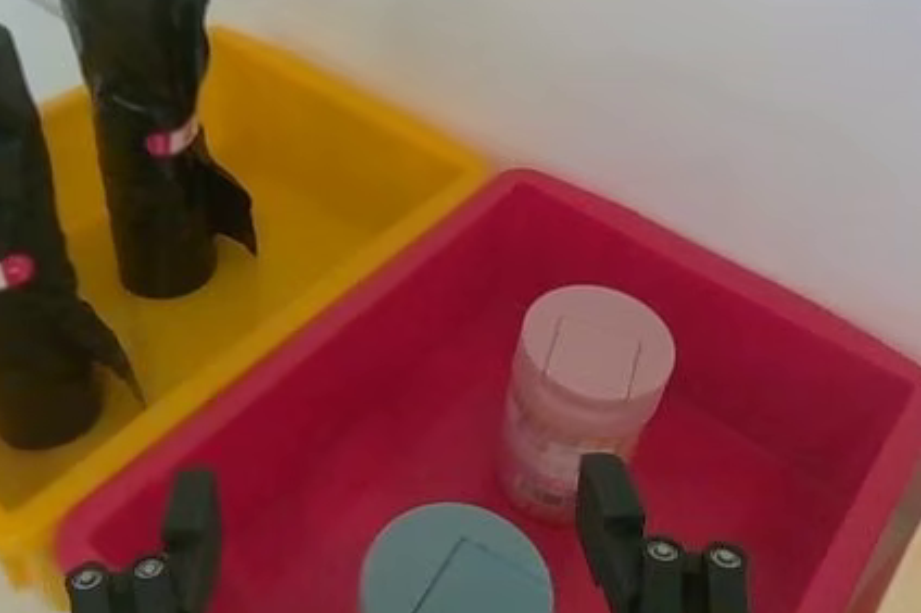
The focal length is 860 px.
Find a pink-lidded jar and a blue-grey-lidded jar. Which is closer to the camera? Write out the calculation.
Pink-lidded jar: pixel (589, 394), depth: about 26.1 cm
Blue-grey-lidded jar: pixel (459, 592), depth: about 21.1 cm
Comparison: 21.1 < 26.1
Closer to the camera: blue-grey-lidded jar
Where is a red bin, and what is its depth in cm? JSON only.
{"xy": [796, 407], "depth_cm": 31.8}
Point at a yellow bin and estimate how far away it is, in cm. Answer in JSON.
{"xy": [320, 146], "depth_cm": 41.1}
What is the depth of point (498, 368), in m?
0.36
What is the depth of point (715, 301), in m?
0.32
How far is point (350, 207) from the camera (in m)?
0.42
